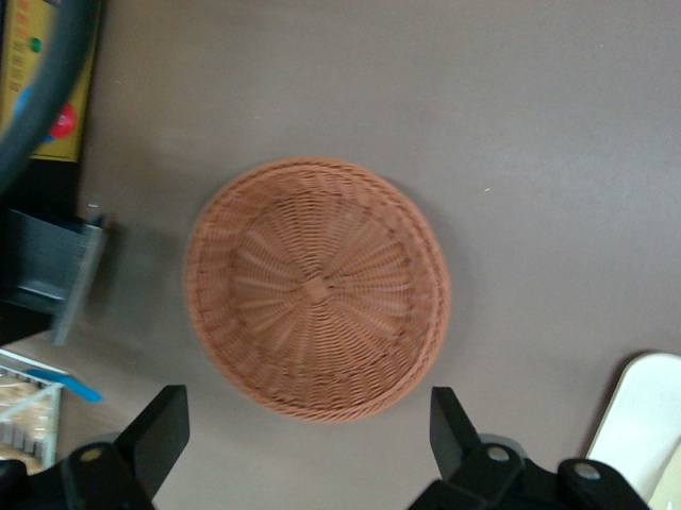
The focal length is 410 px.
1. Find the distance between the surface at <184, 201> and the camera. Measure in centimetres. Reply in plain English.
In this image, the depth of the surface at <184, 201> is roughly 51cm.
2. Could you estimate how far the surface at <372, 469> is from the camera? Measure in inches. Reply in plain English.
From the lens, the surface at <372, 469> is about 21in away.
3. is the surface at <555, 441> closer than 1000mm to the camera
yes
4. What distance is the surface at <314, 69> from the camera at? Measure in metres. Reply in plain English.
Looking through the camera, the surface at <314, 69> is about 0.44m away.
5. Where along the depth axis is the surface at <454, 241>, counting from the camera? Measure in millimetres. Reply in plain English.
The camera sees the surface at <454, 241> at a depth of 448mm.
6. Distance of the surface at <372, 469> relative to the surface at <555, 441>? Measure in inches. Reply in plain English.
The segment joining the surface at <555, 441> and the surface at <372, 469> has a length of 9in.
